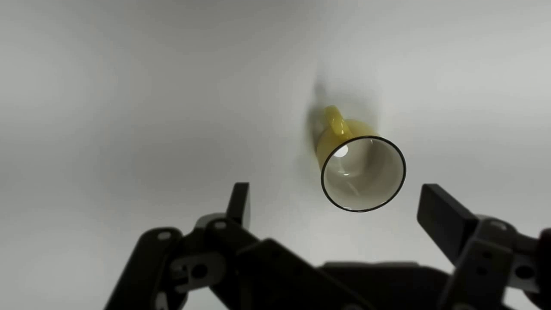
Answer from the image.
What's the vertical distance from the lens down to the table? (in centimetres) roughly 40.7 centimetres
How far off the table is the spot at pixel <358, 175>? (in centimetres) roughly 2.2 centimetres
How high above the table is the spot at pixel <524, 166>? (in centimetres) roughly 0.0 centimetres
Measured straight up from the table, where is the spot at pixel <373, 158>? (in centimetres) roughly 1.6 centimetres
